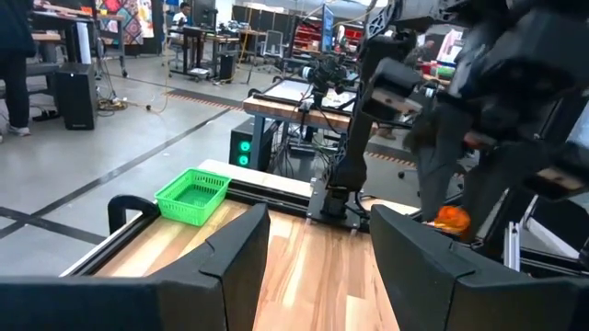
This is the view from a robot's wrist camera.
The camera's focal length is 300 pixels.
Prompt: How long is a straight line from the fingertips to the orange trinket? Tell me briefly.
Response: 13.7 cm from the fingertips.

